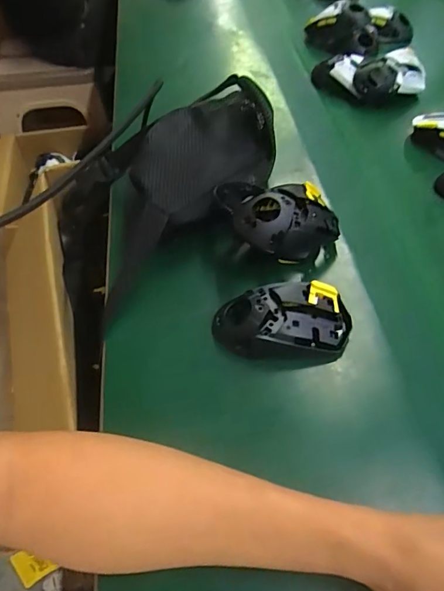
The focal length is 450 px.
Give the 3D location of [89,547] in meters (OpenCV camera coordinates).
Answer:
(-0.081, 0.154, 0.272)

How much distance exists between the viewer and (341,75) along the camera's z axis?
646 mm

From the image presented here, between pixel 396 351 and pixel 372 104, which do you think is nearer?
pixel 396 351

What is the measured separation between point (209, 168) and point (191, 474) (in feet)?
1.02

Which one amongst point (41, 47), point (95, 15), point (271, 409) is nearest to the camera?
point (271, 409)

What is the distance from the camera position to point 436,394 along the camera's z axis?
0.38 meters

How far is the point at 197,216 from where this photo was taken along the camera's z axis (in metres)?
0.45

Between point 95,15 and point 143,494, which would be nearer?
point 143,494

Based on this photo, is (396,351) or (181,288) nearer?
(396,351)

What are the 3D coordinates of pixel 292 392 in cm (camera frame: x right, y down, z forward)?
(5.9, 8.1, 37.5)

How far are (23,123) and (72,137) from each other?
0.20m

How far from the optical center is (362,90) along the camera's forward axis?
63.1 cm

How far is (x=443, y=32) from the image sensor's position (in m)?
1.10

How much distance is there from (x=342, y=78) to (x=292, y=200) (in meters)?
0.34

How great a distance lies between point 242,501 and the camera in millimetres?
267

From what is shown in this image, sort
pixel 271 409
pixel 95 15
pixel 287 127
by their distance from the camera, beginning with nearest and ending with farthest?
1. pixel 271 409
2. pixel 287 127
3. pixel 95 15

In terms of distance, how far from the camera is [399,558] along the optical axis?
23.9 cm

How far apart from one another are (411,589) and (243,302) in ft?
0.76

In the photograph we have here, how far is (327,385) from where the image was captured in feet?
1.23

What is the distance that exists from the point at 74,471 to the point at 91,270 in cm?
46.1

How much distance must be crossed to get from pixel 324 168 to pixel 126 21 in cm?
60.6

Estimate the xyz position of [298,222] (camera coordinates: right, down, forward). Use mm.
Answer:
(70, -67, 411)

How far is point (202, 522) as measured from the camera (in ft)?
0.87
